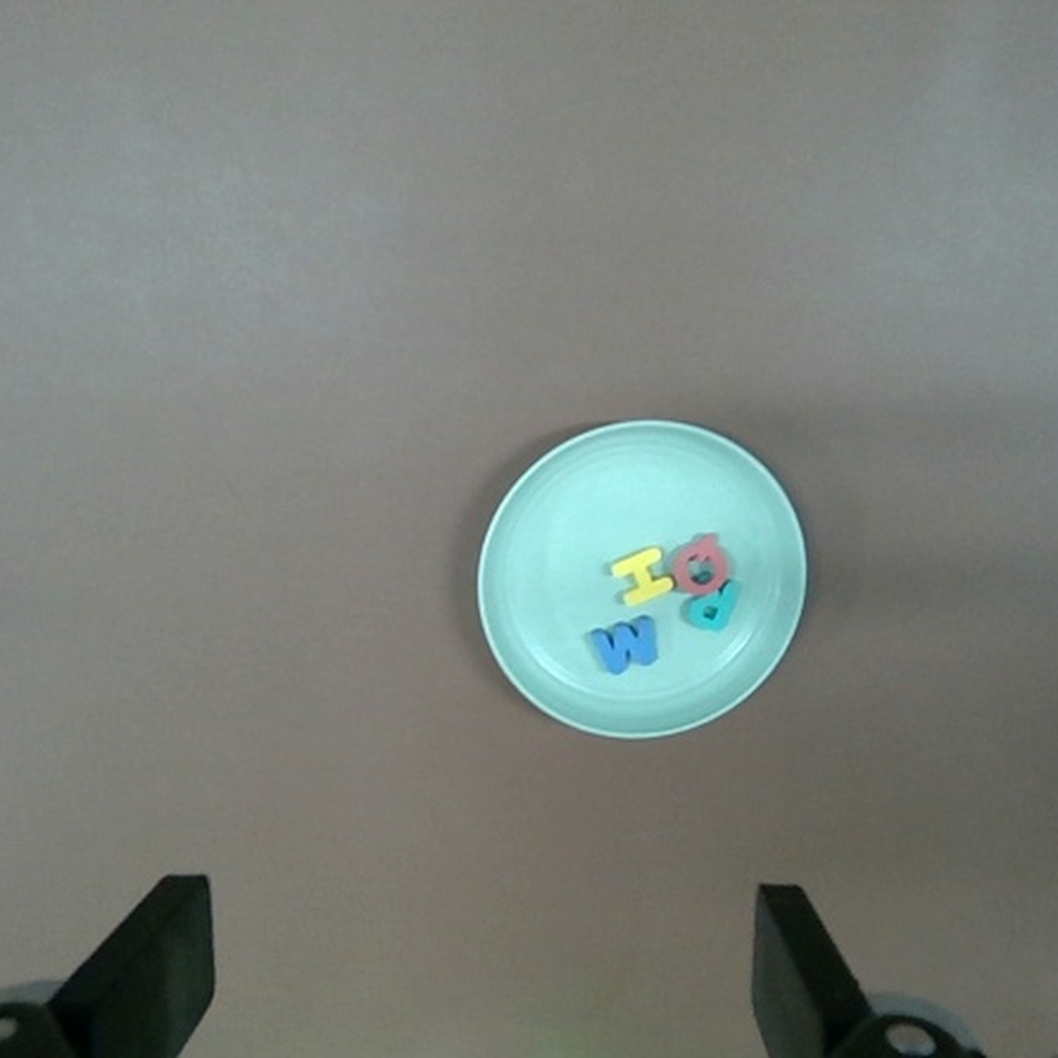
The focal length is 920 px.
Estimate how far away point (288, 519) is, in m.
0.562
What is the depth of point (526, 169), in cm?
51.5
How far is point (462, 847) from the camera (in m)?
0.628
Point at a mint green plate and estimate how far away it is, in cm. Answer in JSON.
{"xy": [635, 486], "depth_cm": 56.4}
